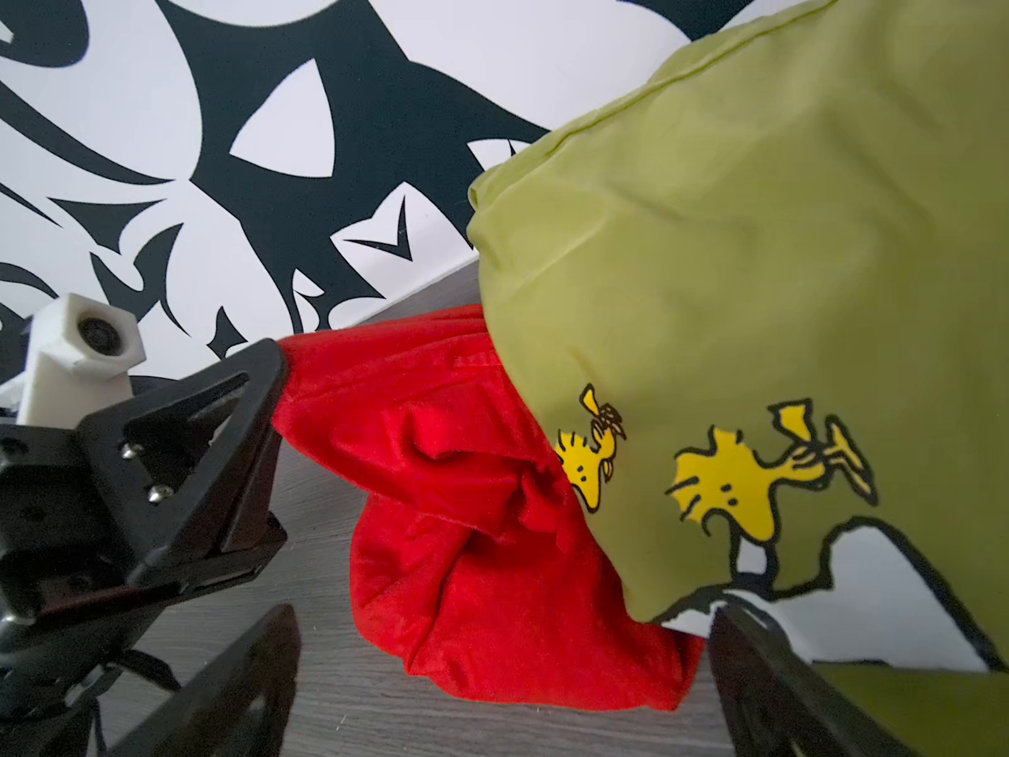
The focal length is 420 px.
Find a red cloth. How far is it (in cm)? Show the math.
Position in the image: (486, 592)
Opposite edges: (327, 332), (580, 708)
Span in pixels = √((580 − 327)² + (708 − 332)²) = 453 px
Physical span ≈ 17.4 cm
Depth = focal length × physical span ÷ span in pixels = 420 × 17.4 ÷ 453 = 16.1 cm
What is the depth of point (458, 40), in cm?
27.2
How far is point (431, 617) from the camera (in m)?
0.18
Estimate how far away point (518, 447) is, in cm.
18.9
